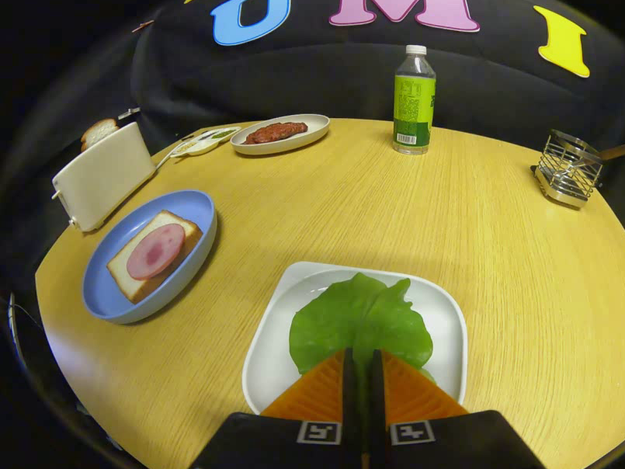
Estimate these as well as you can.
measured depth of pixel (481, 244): 211 mm.
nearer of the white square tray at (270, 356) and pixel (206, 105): The white square tray at (270, 356).
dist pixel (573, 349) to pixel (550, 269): 101 mm.
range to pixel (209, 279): 233 mm.
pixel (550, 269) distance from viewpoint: 167 mm.
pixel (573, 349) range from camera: 100 mm.
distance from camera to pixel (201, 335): 186 mm.
